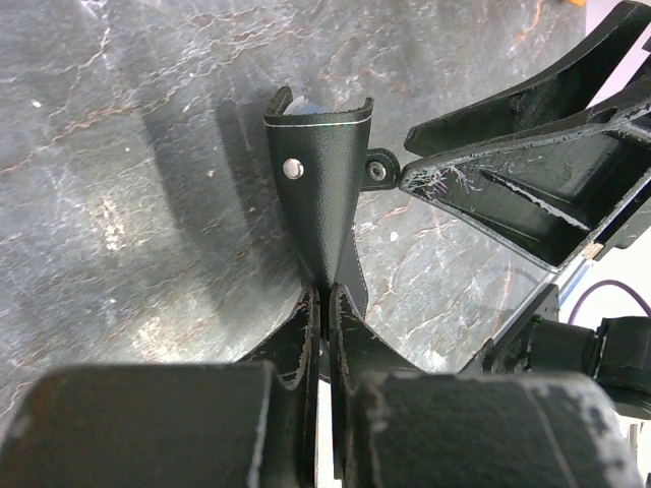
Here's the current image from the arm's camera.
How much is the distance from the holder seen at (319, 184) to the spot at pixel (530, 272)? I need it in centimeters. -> The distance is about 41.6 centimeters.
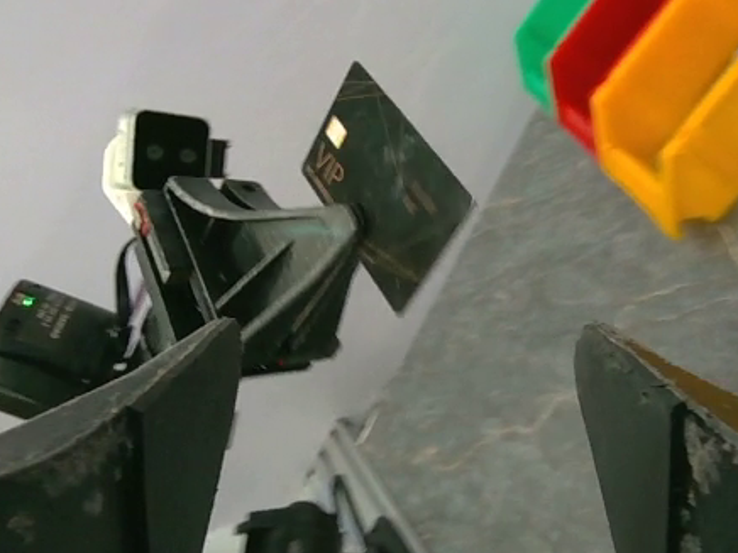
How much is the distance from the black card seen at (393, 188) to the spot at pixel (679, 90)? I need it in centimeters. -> The distance is about 36.0 centimeters.
